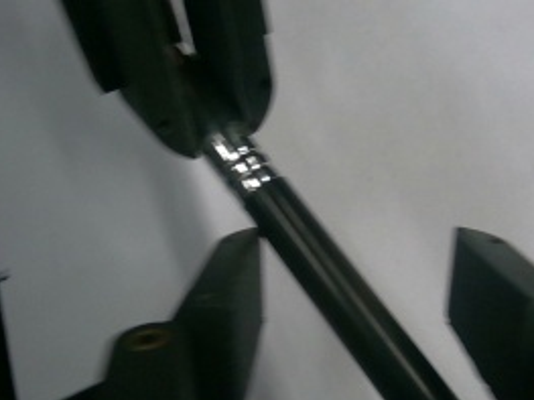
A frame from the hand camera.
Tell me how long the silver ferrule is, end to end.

~0.6 in

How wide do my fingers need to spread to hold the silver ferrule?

~0.4 in

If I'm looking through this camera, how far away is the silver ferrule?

~3.9 in

